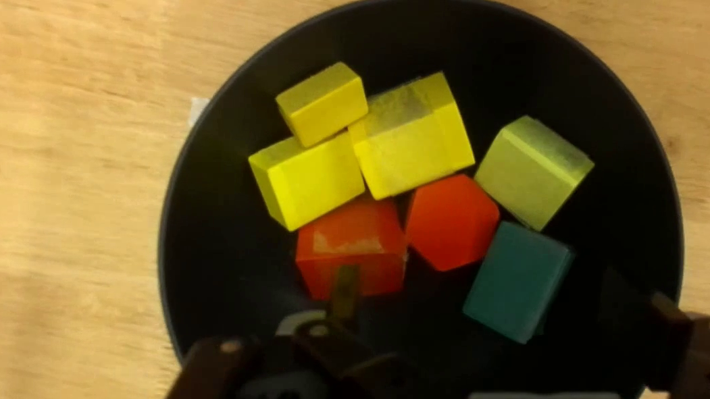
Q: check: width of the six-sided red block at 452,223 < 6 centimeters? True or false?
A: true
Q: Does a 4 centimeters opening suffice to grasp the small yellow block at 323,107 across its width? True or false?
A: true
Q: Which is at less depth: the six-sided red block at 452,223 or the small yellow block at 323,107?
A: small yellow block
Q: how far away is the dark green block at 519,282 from the small yellow block at 323,107
I need it in cm.
A: 9.9
Q: What is the distance between the camera and the pale yellow block at 533,174? I need it in cm.
A: 18.7
Q: What width must the gripper clear to close on the large yellow block at 411,136? I need it in cm.
A: 4.1
Q: I'm wondering whether the pale yellow block at 533,174 is less wide than 2 centimeters. True or false?
A: false
